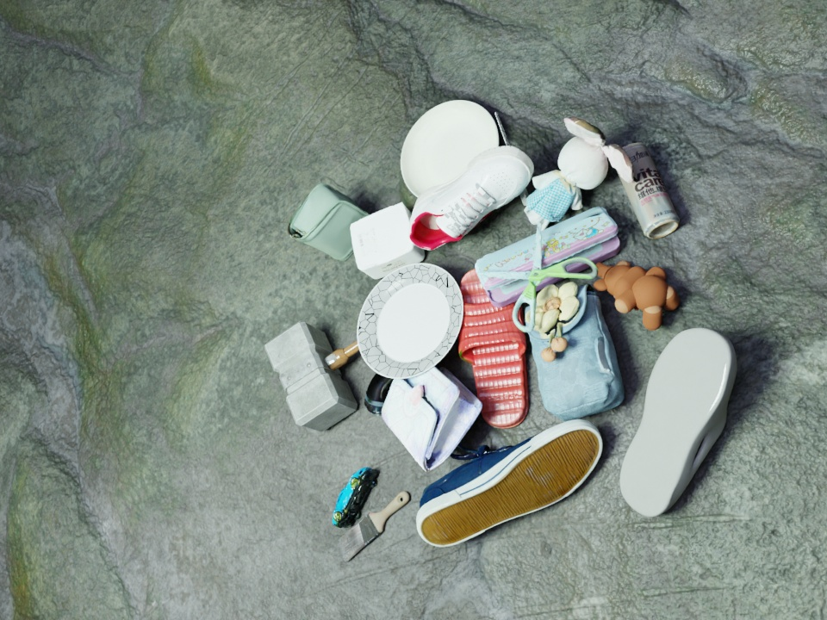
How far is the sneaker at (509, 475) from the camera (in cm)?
114.1
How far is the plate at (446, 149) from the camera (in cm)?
131.7
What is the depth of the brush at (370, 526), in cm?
124.1
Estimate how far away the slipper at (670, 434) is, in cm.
104.9
